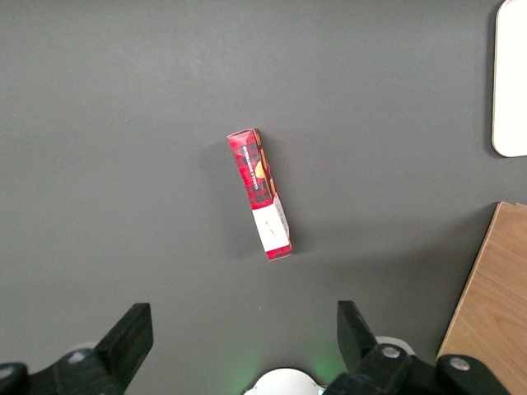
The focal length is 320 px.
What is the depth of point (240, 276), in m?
0.64
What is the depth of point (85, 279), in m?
0.65
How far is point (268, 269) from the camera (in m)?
0.63
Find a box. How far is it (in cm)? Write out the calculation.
Position in the image: (245, 143)
Edge pixels: (241, 130), (283, 256)
Size in the image = sqrt((283 - 241)^2 + (256 - 130)^2) = 133 px
True size ≈ 21.0 cm
Depth = focal length * true size / size in the image = 320 * 21.0 / 133 = 50.5 cm
